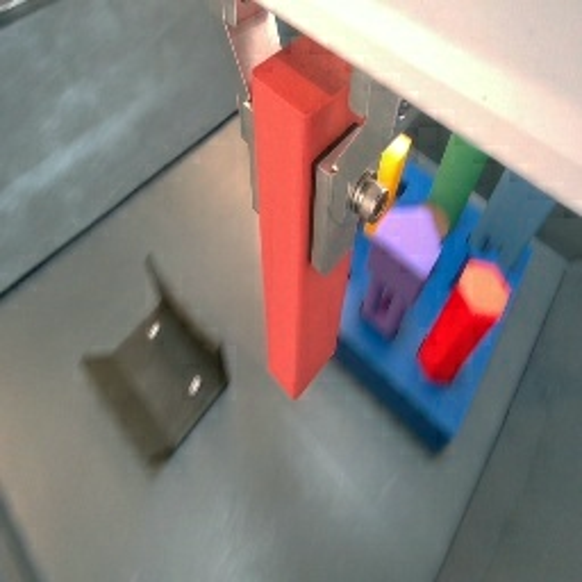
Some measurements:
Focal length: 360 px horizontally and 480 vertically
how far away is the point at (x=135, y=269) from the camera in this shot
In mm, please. 471 millimetres
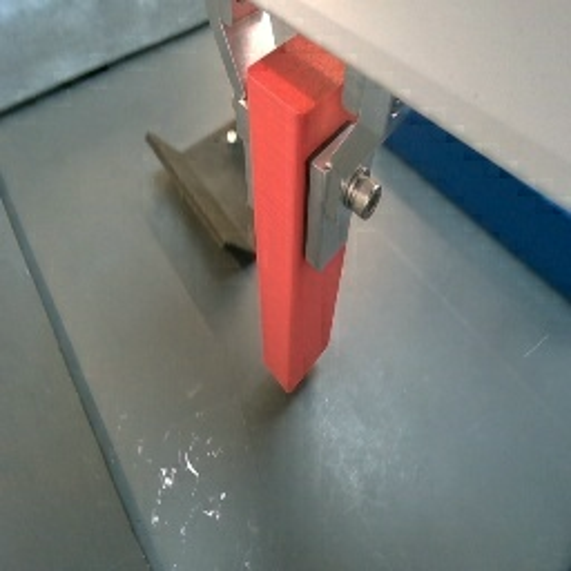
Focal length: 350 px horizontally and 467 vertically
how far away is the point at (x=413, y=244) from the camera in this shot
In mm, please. 303 millimetres
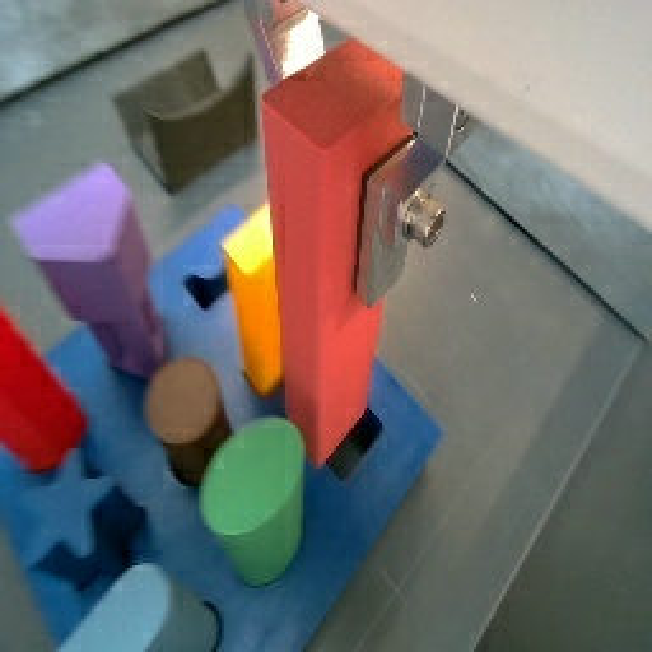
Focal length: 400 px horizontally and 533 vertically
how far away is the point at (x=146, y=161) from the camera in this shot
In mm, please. 440 millimetres
